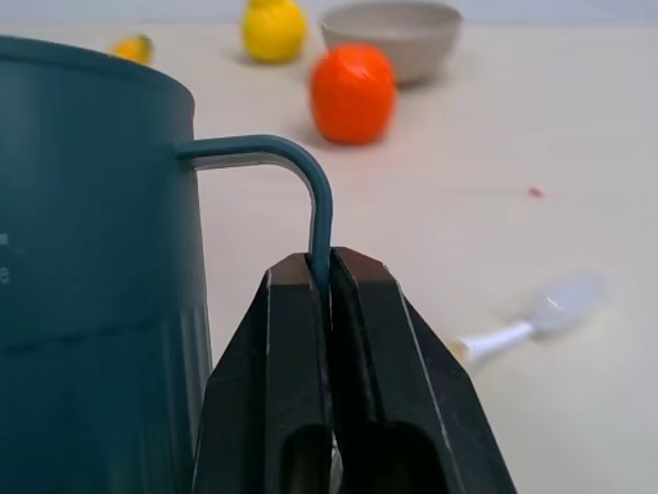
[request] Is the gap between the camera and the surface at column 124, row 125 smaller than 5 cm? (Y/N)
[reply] N.
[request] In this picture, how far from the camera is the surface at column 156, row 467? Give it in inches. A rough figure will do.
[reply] 3 in.
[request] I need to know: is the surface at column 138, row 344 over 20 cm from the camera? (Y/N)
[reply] N.
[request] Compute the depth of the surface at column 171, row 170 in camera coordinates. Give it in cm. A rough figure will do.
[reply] 9 cm.
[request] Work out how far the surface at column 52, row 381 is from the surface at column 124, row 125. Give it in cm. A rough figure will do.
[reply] 4 cm.
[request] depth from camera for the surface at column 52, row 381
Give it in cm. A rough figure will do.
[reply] 7 cm.
